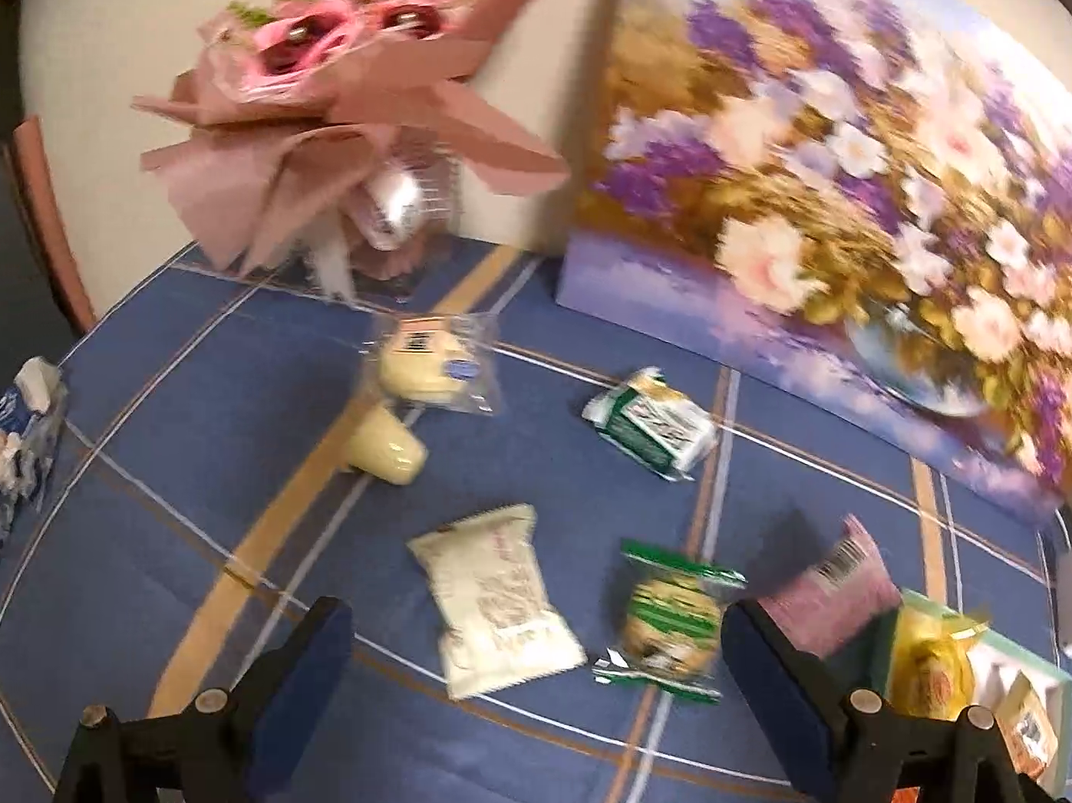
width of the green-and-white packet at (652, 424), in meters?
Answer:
0.071
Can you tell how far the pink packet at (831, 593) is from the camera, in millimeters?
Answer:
204
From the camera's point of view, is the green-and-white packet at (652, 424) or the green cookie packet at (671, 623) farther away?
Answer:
green-and-white packet
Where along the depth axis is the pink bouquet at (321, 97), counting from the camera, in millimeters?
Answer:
172
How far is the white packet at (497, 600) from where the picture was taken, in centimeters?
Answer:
21.7
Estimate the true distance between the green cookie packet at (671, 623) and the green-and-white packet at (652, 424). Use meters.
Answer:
0.121
